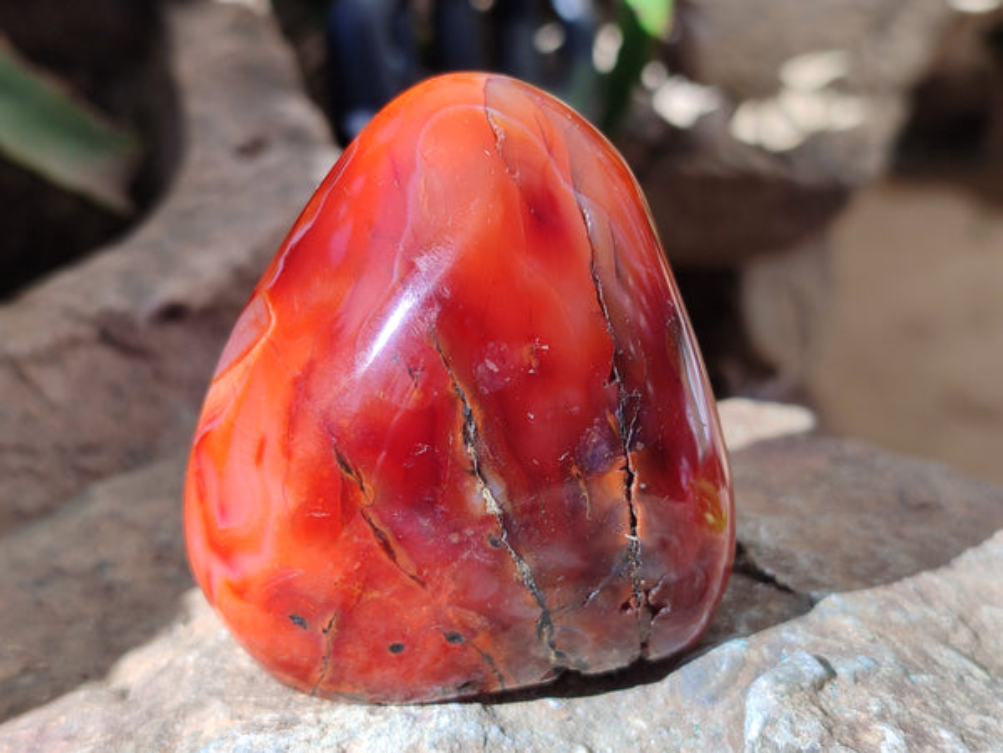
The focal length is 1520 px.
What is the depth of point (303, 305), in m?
0.230
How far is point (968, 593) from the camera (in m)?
0.269
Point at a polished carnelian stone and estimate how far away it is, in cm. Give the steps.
Position in the image: (462, 420)
Endpoints: (417, 696), (517, 84)
Size in pixels = √((517 − 417)² + (696 − 84)²) = 620 px
Physical size ≈ 9.3 cm
Distance from the camera = focal length × physical size ÷ size in pixels = 1520 × 9.3 ÷ 620 = 22.8 cm
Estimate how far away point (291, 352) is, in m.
0.228
